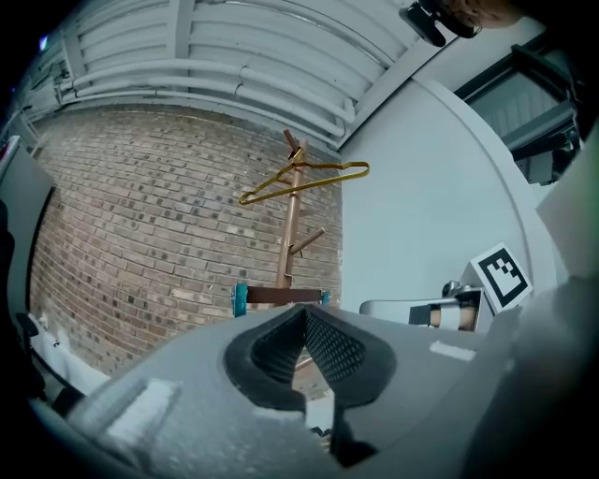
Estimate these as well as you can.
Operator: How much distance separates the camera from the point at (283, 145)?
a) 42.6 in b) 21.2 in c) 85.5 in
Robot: a)
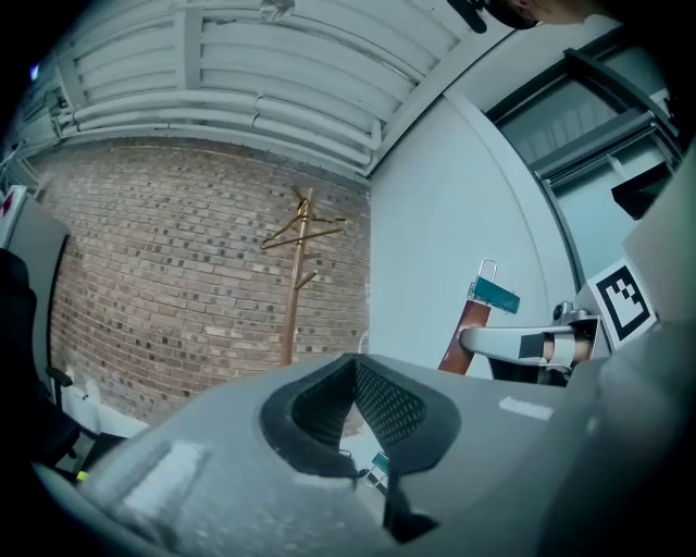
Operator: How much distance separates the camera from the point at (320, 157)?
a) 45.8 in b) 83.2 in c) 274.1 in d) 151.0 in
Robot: a)
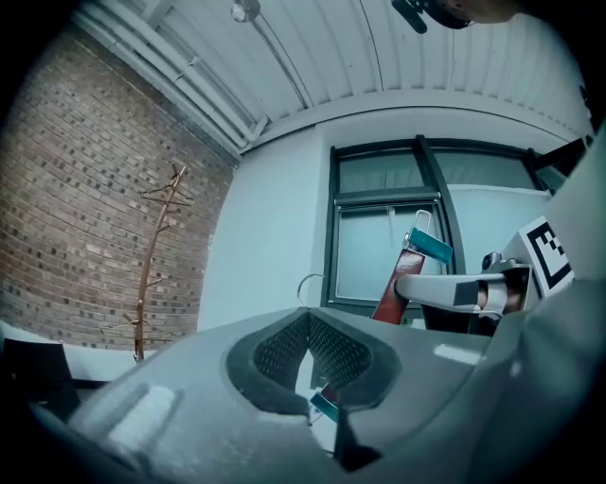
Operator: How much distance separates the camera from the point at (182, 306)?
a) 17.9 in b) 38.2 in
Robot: b)
